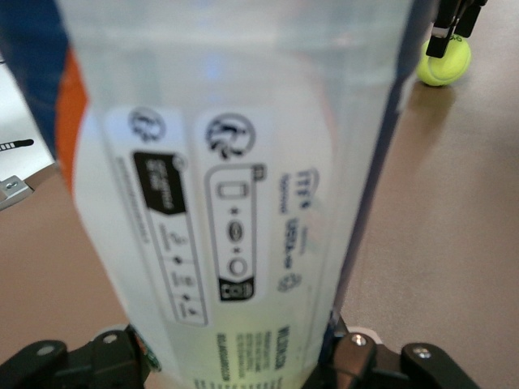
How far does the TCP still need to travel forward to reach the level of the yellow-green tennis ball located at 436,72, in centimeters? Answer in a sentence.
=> Along the gripper's pointing direction, the yellow-green tennis ball located at 436,72 lies ahead of the fingertips by 26.4 centimeters.
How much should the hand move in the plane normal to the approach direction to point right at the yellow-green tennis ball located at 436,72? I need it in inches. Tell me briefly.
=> Go 9.4 inches to the right and 8.1 inches up.
